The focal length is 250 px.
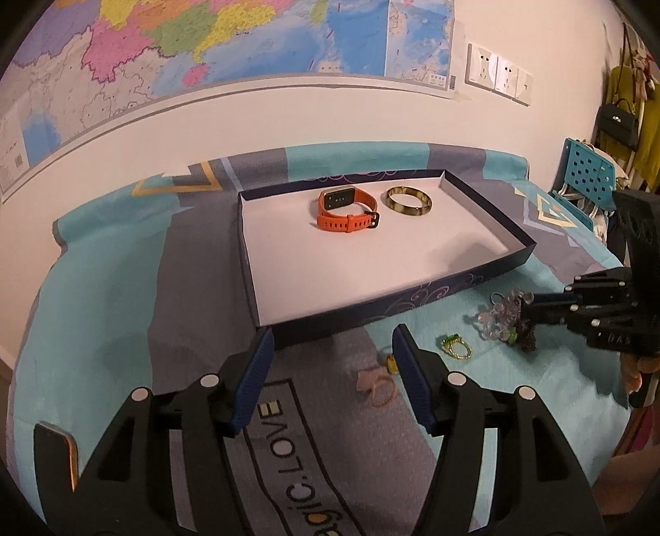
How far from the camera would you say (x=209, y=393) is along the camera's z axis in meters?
0.068

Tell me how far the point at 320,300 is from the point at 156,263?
0.586ft

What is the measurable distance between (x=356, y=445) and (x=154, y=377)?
0.146m

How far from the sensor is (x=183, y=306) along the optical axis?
0.185 metres

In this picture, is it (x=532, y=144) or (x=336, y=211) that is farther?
(x=532, y=144)

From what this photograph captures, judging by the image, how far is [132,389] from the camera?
12.6 cm

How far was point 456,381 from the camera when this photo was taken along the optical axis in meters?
0.071

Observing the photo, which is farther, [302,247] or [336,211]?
[336,211]

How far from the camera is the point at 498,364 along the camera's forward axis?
0.155 m

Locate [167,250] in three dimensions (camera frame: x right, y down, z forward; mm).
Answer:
(-178, -17, 233)

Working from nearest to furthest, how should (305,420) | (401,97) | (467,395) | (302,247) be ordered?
(467,395)
(305,420)
(302,247)
(401,97)

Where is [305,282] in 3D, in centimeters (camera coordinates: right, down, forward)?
(-2.2, 1.4, 21.0)

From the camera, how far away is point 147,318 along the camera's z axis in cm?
17.2

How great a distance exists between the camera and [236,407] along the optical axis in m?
0.067

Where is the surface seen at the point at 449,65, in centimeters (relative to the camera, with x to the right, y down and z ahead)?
(20.8, -35.5, 30.7)

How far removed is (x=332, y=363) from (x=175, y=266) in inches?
6.96

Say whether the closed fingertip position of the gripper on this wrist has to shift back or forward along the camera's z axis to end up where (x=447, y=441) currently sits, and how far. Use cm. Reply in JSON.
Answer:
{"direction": "back", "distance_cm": 8.0}

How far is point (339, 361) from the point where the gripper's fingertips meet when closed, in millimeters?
44

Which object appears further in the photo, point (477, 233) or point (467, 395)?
point (477, 233)

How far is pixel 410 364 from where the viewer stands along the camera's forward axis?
0.088 metres

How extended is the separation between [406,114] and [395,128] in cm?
3.4

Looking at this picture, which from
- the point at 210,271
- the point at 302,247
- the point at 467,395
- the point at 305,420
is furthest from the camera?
the point at 302,247

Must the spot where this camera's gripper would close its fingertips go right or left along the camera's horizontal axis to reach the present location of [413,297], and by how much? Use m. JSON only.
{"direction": "right", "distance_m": 0.060}

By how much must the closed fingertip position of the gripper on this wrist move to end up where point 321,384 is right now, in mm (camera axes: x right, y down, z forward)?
(-6, 41, 20)

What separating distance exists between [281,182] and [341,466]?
0.351 meters

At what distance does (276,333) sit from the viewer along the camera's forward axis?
152 millimetres

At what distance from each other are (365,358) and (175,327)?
0.484ft
